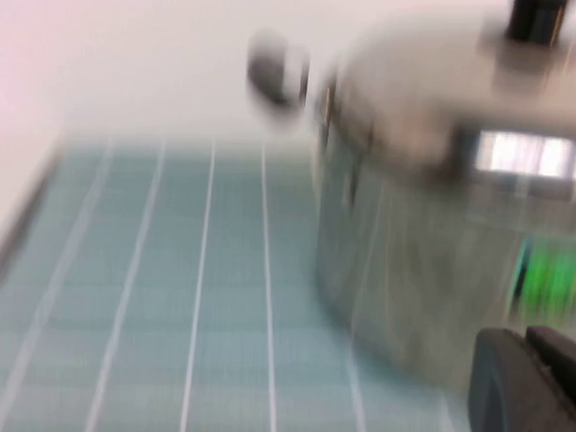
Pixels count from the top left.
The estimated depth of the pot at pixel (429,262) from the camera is 12.7 in.
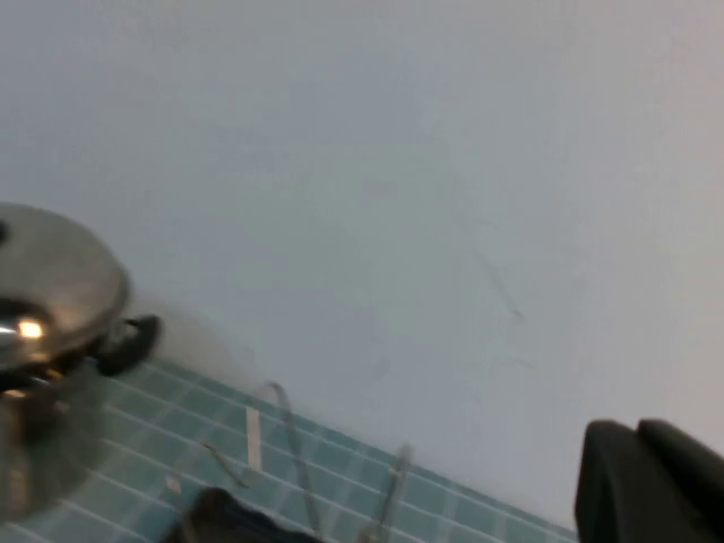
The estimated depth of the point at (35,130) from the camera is 28.0 in.
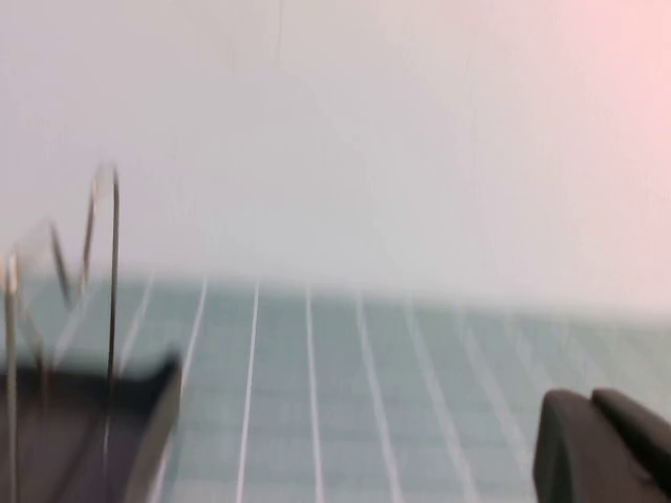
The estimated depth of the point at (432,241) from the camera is 24.1 in.
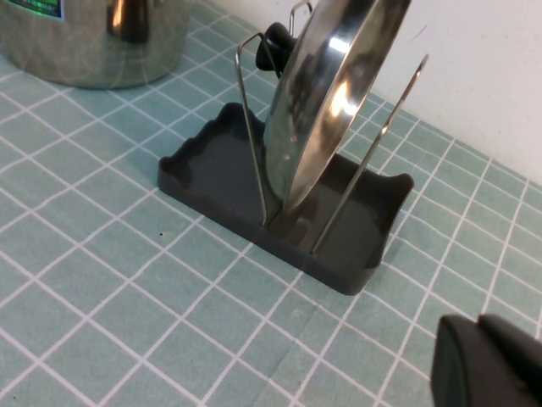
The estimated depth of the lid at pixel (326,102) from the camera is 11.9 in.
